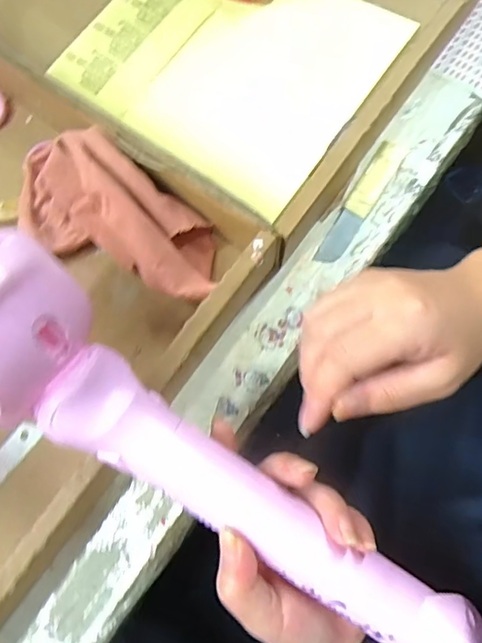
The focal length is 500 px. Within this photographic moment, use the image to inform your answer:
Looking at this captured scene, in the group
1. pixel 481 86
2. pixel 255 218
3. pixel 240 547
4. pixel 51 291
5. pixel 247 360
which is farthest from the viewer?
pixel 481 86

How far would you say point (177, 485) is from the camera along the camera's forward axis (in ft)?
0.835

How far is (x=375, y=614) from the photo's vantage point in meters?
0.256

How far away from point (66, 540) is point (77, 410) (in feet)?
0.440

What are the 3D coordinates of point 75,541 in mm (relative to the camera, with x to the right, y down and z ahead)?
(-107, 141, 324)

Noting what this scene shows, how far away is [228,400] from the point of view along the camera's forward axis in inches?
13.49

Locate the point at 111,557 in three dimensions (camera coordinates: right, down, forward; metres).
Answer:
(-0.083, 0.151, 0.322)

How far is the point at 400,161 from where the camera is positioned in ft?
1.251

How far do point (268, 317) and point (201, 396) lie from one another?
72 millimetres

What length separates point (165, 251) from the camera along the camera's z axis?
0.329m

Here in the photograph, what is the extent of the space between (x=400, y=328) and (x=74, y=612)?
0.263 m

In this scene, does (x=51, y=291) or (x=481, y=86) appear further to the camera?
(x=481, y=86)

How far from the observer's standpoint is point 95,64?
1.309 ft

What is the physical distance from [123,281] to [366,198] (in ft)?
0.619

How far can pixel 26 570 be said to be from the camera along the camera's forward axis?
0.875 ft

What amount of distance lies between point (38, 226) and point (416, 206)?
0.278 meters

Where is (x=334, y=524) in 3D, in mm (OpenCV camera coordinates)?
(47, 103, 254)

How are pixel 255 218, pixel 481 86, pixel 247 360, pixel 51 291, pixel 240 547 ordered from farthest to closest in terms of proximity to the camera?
pixel 481 86, pixel 247 360, pixel 255 218, pixel 240 547, pixel 51 291

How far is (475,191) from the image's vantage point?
93.1cm

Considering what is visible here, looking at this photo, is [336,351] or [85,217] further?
[85,217]

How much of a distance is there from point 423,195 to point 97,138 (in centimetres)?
23.9

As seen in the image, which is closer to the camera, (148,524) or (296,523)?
(296,523)

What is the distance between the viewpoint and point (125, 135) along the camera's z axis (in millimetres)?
333
